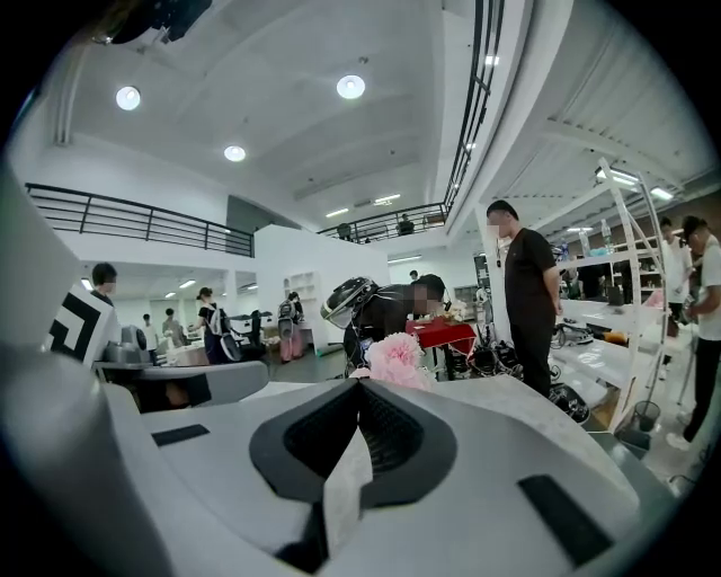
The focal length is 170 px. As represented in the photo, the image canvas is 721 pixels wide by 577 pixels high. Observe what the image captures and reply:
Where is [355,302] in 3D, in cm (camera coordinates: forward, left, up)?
(115.1, 3.6, -5.4)

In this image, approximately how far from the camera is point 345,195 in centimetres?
703.3

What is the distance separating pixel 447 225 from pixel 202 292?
5553 millimetres

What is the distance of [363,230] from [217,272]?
185.45 inches

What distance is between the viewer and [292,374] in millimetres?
2657

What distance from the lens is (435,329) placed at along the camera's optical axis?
56.23 inches

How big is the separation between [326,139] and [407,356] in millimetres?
6310

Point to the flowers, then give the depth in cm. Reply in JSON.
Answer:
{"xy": [394, 360], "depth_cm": 22.0}

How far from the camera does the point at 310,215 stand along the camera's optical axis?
7.885m

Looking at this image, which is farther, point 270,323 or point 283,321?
point 270,323

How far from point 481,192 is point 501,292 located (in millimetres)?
1523

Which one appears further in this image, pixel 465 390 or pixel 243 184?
pixel 243 184

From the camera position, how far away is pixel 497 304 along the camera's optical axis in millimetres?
2198

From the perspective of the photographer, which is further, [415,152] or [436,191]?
[436,191]

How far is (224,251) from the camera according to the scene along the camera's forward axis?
12.948ft

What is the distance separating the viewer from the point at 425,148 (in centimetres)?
448.7

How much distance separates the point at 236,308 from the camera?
401.7 cm

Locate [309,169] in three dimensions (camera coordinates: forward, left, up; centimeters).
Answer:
(521.7, 186.7, 454.7)
